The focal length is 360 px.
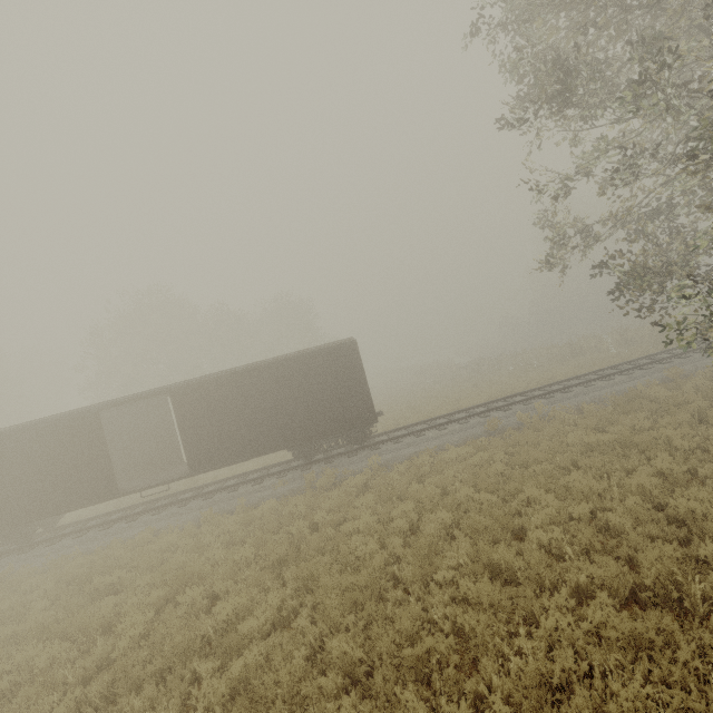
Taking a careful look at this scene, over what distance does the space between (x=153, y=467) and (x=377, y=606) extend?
15.3 metres

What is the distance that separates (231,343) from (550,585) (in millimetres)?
33879

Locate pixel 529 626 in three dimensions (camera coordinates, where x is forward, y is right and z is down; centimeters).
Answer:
(540, 263, 409)

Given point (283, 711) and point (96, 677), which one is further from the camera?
point (96, 677)

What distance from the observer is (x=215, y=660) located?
19.5 feet

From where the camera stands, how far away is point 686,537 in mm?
6199

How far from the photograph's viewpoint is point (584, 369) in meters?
22.5

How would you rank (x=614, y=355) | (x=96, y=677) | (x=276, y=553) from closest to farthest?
(x=96, y=677) → (x=276, y=553) → (x=614, y=355)

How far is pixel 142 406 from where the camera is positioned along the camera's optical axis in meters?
17.5

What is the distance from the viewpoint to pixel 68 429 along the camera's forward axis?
1402 centimetres

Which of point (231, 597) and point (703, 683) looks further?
point (231, 597)

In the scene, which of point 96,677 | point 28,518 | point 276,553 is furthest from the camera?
point 28,518

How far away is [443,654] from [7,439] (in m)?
17.1

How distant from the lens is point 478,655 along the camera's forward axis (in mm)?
4852

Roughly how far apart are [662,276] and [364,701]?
36.6 ft

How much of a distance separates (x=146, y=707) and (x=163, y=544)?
274 inches

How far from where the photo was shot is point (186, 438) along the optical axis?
568 inches

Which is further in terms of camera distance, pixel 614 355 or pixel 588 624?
pixel 614 355

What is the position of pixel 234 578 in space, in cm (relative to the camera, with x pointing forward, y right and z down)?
(851, -291, 530)

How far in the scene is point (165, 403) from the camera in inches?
694

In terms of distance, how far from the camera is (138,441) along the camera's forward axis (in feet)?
57.2
